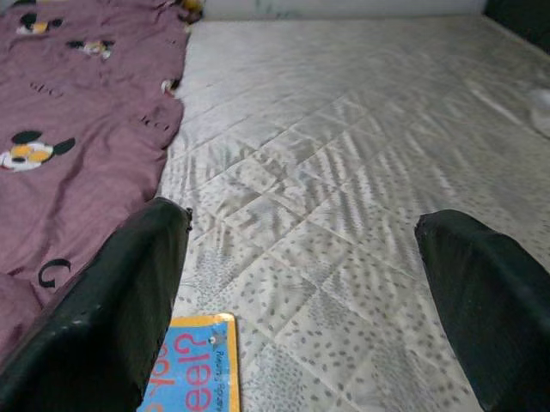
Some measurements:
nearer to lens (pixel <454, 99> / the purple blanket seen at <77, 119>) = the purple blanket seen at <77, 119>
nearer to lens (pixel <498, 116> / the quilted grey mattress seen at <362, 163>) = the quilted grey mattress seen at <362, 163>
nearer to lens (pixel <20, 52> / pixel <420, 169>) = pixel <420, 169>
